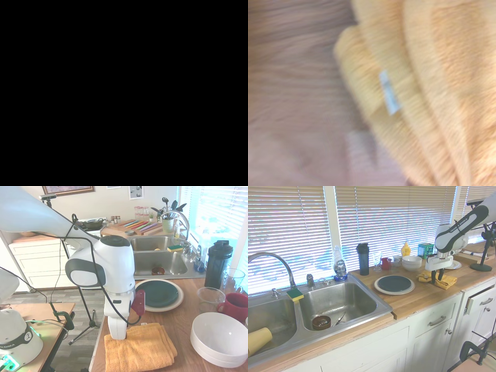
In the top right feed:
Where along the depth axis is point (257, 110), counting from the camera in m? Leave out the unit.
0.171
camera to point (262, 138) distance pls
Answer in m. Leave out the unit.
0.171
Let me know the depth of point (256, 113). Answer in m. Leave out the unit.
0.171
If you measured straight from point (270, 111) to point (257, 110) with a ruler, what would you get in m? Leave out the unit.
0.009
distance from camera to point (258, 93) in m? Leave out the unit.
0.170
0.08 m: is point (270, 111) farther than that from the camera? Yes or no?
Yes
